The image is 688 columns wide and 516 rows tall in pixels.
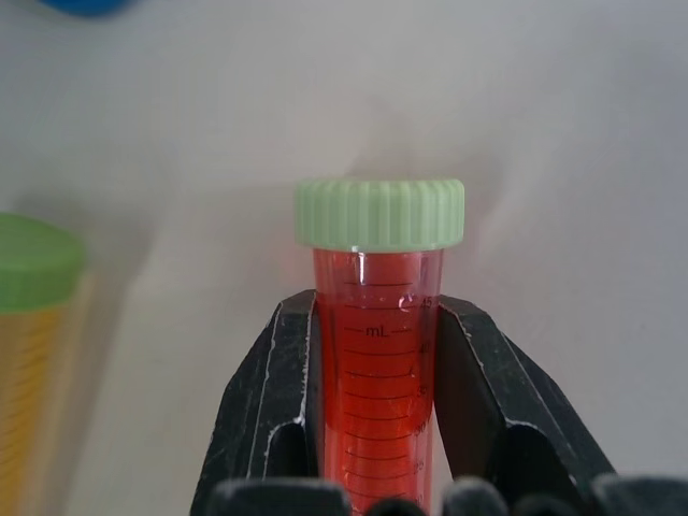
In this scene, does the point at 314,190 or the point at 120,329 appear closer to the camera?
the point at 314,190

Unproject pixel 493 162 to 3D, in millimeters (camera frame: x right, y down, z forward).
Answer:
(40, -24, 109)

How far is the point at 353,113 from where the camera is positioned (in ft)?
0.36

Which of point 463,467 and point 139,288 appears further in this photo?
point 139,288

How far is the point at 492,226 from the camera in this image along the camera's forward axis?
110 mm

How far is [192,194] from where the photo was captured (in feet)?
0.38

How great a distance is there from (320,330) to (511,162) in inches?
2.61

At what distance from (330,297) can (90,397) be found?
8.8 centimetres

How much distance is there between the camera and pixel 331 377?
0.293 ft

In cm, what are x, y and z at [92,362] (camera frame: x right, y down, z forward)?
(-7.2, 3.1, 12.2)

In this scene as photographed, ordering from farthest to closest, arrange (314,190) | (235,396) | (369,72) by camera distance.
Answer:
(369,72)
(314,190)
(235,396)

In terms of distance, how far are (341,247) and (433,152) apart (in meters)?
0.04

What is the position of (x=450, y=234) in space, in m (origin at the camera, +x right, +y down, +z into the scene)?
(0.022, -0.004, 0.083)

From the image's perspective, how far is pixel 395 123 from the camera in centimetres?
10.9

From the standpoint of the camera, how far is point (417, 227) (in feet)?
0.26

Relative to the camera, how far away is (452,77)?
0.11 metres

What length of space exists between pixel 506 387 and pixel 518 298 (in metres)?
0.05

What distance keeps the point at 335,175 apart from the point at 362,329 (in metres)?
0.05

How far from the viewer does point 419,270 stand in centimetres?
8.3

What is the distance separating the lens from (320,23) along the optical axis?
10.6 cm

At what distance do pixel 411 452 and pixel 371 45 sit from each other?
0.10 m

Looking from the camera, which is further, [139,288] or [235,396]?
[139,288]

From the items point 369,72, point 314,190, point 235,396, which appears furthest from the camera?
point 369,72
